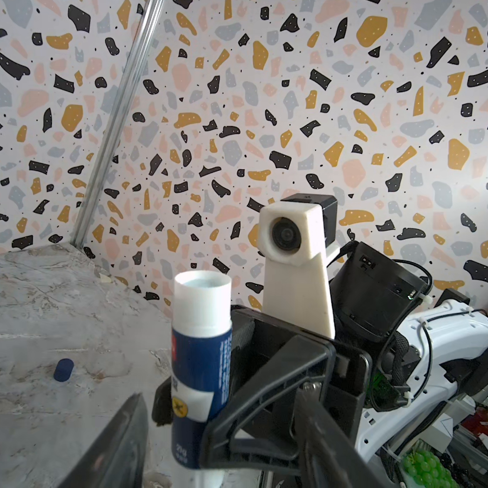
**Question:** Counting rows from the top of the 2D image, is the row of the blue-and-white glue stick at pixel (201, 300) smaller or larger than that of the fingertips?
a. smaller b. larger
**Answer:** a. smaller

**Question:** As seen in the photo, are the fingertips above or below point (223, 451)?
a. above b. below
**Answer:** a. above

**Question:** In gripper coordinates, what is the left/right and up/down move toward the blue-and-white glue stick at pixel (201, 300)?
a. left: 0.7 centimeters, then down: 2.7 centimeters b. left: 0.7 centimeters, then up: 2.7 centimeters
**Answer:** b. left: 0.7 centimeters, then up: 2.7 centimeters

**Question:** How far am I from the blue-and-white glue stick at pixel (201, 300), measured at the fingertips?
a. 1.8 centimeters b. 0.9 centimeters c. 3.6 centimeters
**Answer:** c. 3.6 centimeters

